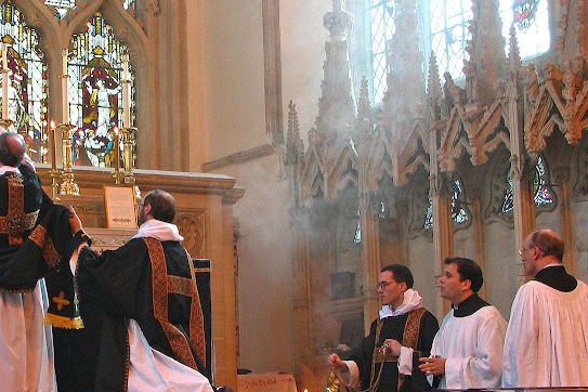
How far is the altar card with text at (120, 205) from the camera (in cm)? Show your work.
Edge pixels: (120, 186), (120, 229)
Physical size ≈ 30.0 cm
Size in pixels = 229 - 186 = 43 px
Focal length ≈ 1150 px
Depth = focal length · physical size / size in pixels = 1150 · 30.0 / 43 = 802.3 cm
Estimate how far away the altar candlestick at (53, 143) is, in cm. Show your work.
Edge pixels: (51, 120), (53, 172)
Physical size ≈ 35.7 cm
Size in pixels = √((53 - 51)² + (172 - 120)²) = 52 px
Depth = focal length · physical size / size in pixels = 1150 · 35.7 / 52 = 789.5 cm
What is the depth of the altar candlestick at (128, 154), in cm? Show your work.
Edge pixels: (127, 129), (128, 175)
Physical size ≈ 32.6 cm
Size in pixels = √((128 - 127)² + (175 - 129)²) = 46 px
Depth = focal length · physical size / size in pixels = 1150 · 32.6 / 46 = 815.0 cm
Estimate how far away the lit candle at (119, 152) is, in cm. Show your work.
Edge pixels: (116, 127), (119, 177)
Physical size ≈ 36.5 cm
Size in pixels = √((119 - 116)² + (177 - 127)²) = 50 px
Depth = focal length · physical size / size in pixels = 1150 · 36.5 / 50 = 839.5 cm
